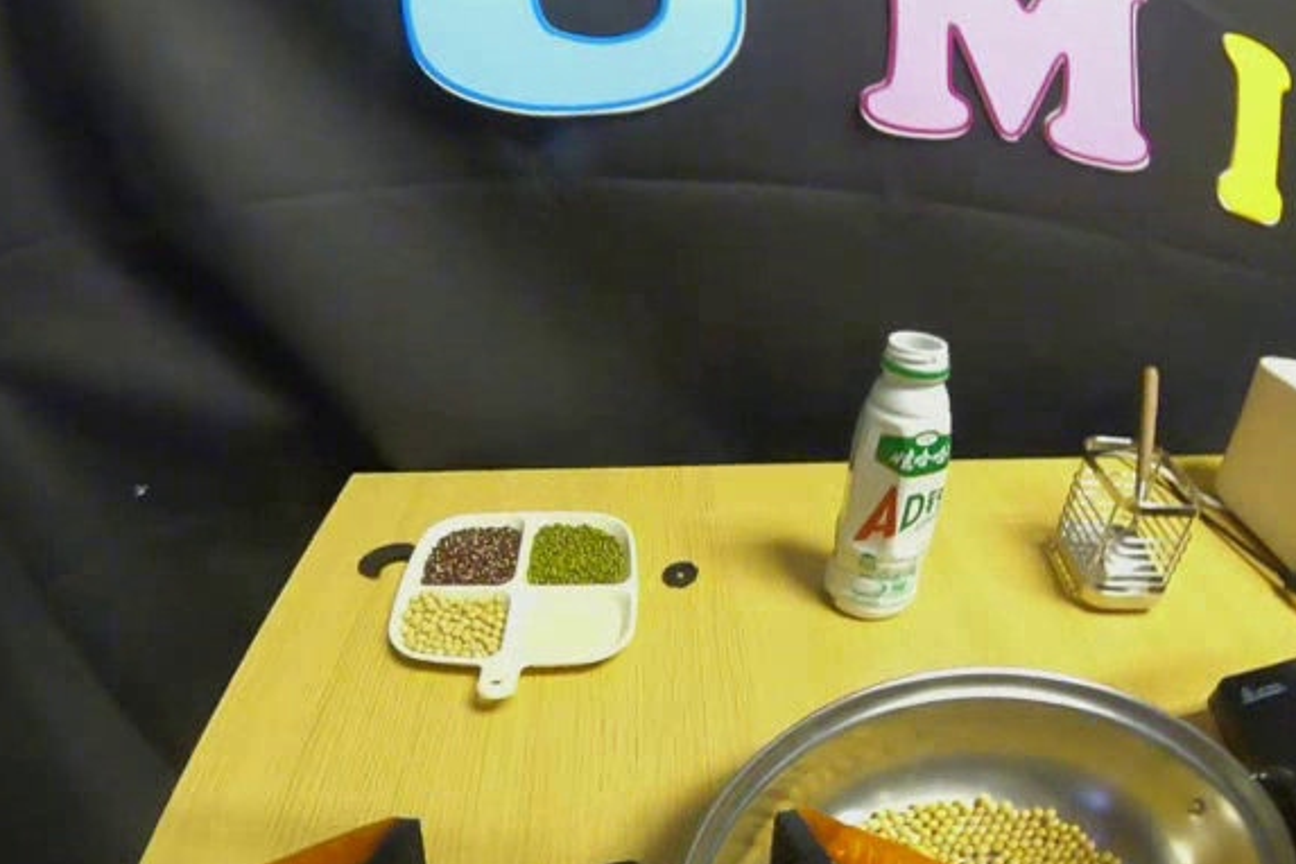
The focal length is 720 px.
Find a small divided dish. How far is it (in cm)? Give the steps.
Location: (575, 623)
Opposite edges: (392, 606), (636, 606)
Size in pixels = 636 - 392 = 244 px
Physical size: about 16.3 cm
Distance from the camera = focal length * physical size / size in pixels = 720 * 16.3 / 244 = 48.1 cm
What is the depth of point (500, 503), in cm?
61.1
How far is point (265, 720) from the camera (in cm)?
39.0
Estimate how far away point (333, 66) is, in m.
0.511
